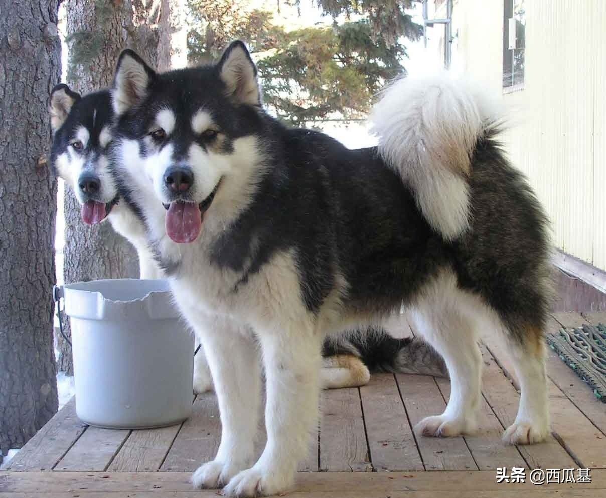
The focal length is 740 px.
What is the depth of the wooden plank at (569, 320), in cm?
491.0
